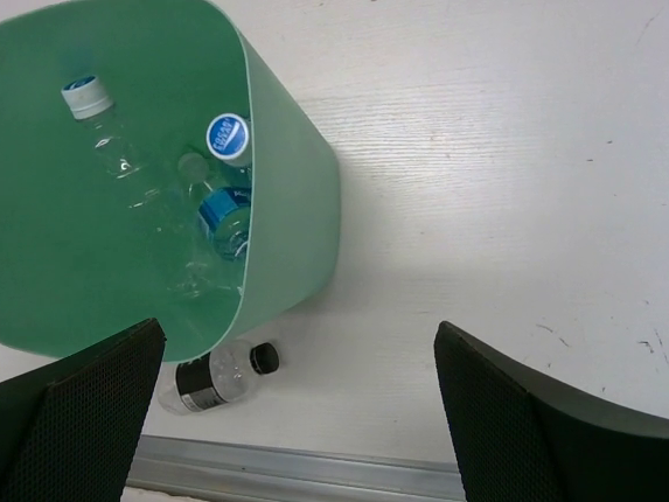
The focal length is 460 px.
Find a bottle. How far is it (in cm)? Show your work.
Position in the image: (221, 376)
Endpoints: (157, 397), (278, 356)
Size in pixels = √((278 − 157)² + (397 − 356)²) = 128 px
Actual size ≈ 14.2 cm
Depth = focal length × actual size ÷ size in pixels = 460 × 14.2 ÷ 128 = 51.0 cm
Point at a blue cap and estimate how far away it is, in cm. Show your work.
Position in the image: (227, 137)
Endpoints: (226, 113), (229, 163)
Size in pixels = √((229 − 226)² + (163 − 113)²) = 50 px
Actual size ≈ 3.1 cm
Depth = focal length × actual size ÷ size in pixels = 460 × 3.1 ÷ 50 = 28.5 cm
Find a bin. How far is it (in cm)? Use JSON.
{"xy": [55, 276], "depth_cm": 35.2}
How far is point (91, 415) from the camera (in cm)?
10.3
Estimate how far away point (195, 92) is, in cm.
38.3
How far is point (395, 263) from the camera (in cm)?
46.9
